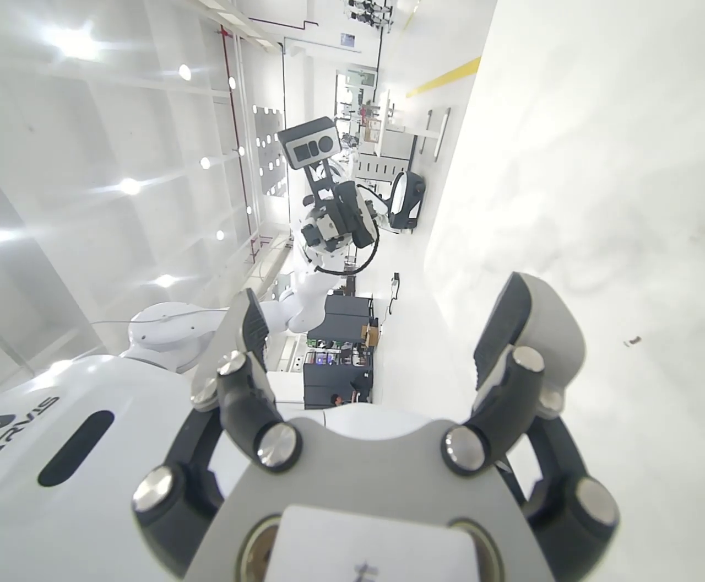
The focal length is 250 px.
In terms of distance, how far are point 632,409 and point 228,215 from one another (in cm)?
704.4

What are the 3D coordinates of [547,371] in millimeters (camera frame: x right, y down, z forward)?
(52, 29, 73)

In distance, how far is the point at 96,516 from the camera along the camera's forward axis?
0.237 meters

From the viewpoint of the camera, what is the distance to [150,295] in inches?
170.45

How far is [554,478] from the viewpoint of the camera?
0.062m

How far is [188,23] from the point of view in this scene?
4.602 metres

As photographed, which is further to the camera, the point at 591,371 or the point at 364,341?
the point at 364,341

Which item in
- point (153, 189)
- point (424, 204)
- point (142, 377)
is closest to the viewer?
point (142, 377)

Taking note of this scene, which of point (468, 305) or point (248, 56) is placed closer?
point (468, 305)

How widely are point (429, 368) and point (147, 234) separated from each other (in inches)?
197.82

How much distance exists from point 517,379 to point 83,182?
5.319 metres

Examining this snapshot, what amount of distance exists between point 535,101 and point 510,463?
0.437 m

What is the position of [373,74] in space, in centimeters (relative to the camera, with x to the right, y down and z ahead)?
(-1.3, -453.0, 560.6)

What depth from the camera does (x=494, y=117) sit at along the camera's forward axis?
39.8 centimetres

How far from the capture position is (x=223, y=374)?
0.249 ft

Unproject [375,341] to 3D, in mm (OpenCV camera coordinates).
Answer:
(34, 1451, 5168)

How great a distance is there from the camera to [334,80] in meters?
5.826

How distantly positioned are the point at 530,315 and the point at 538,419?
30 mm

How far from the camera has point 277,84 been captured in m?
5.906

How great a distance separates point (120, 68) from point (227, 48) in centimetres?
281.9

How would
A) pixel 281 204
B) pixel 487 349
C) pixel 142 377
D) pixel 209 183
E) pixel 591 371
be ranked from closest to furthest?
pixel 487 349
pixel 591 371
pixel 142 377
pixel 209 183
pixel 281 204

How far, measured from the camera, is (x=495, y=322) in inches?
3.51

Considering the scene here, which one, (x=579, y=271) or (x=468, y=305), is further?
(x=468, y=305)
